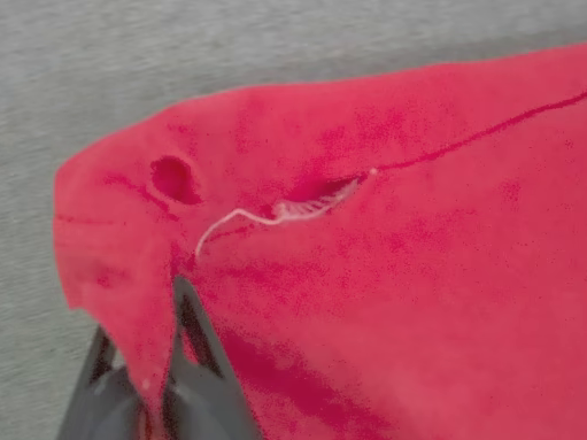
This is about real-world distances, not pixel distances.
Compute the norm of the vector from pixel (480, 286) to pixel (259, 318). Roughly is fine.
Just about 67 mm.

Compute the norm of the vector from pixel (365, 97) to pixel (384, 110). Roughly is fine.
Just about 7 mm.

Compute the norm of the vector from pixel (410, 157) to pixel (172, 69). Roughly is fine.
Just about 81 mm.

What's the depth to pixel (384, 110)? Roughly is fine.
It's roughly 172 mm from the lens.

